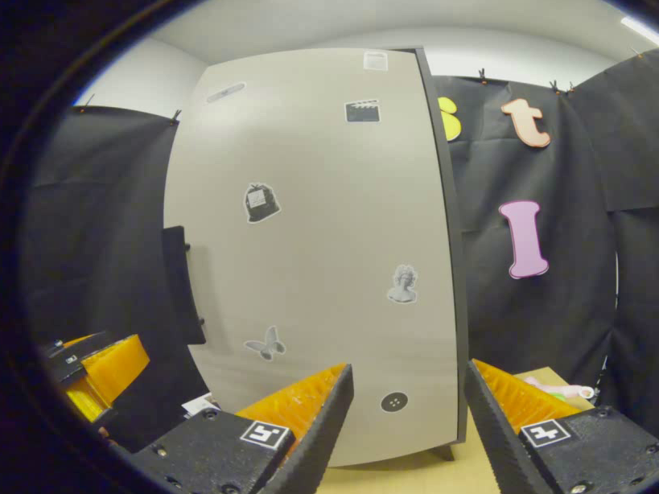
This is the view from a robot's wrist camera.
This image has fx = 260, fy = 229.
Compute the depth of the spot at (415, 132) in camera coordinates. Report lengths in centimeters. 29.0
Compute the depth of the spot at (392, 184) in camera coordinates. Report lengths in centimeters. 29.0
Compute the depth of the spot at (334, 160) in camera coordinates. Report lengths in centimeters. 28.9
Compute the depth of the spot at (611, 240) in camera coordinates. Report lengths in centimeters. 51.1
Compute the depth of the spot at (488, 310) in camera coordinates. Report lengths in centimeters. 70.0
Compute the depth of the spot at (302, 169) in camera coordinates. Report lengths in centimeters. 28.7
